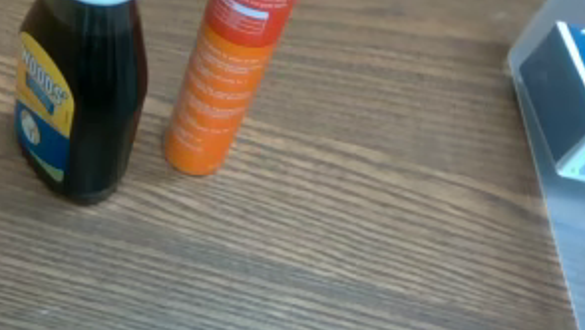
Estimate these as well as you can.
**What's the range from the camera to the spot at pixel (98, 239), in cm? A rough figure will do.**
23 centimeters

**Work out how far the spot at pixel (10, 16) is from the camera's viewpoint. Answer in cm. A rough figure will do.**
29 centimeters

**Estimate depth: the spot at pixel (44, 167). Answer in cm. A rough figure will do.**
23 centimeters

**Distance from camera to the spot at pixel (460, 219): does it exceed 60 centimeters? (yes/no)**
no

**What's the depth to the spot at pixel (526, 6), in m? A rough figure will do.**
0.45 meters

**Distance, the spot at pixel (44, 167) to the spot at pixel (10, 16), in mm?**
100 millimeters

